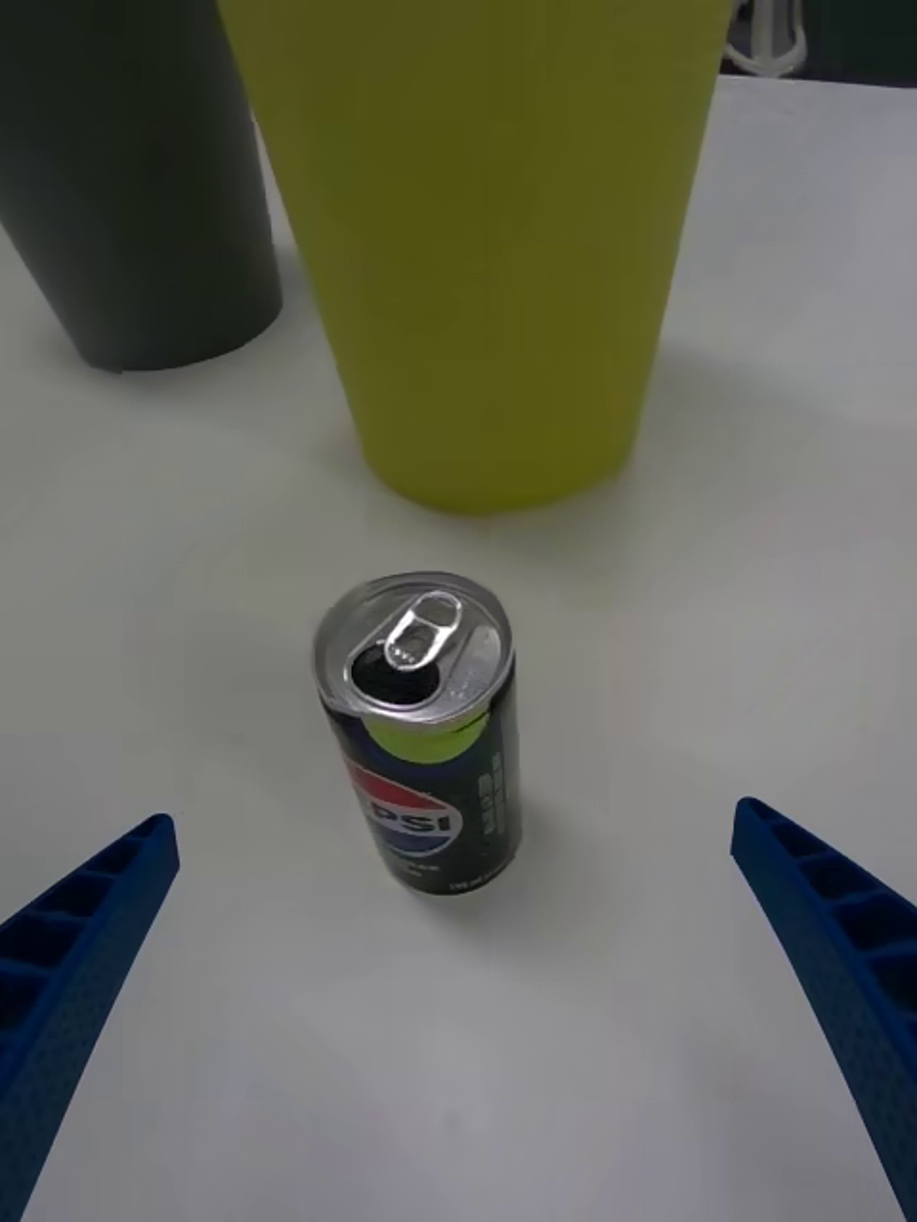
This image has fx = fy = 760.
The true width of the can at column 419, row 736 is 4.9 cm.
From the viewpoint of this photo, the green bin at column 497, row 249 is 26.9 cm away.
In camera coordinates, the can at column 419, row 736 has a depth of 18.1 cm.
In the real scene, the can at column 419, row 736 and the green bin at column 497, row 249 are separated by 18.6 cm, point to point.
